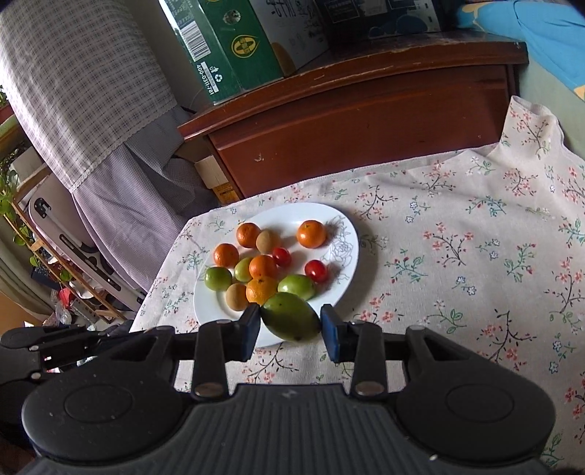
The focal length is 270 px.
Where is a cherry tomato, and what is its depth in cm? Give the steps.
Pixel: (315, 269)
Endpoints: (307, 263), (327, 279)
Apparent size = √((327 − 307)² + (279 − 263)²) = 26 px
Actual size ≈ 2.6 cm
Distance from the camera = focal length × actual size / apparent size = 270 × 2.6 / 26 = 27.0 cm
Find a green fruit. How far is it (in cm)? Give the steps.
Pixel: (287, 315)
Endpoints: (269, 298), (310, 339)
Apparent size = √((310 − 269)² + (339 − 298)²) = 58 px
Actual size ≈ 3.1 cm
Distance from the camera = focal length × actual size / apparent size = 270 × 3.1 / 58 = 14.4 cm
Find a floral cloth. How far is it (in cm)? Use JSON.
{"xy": [472, 241], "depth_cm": 22.9}
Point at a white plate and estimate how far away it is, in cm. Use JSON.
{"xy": [340, 251], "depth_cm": 28.3}
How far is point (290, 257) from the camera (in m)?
0.31
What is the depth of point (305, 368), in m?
0.22
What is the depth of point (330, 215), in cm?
32.6
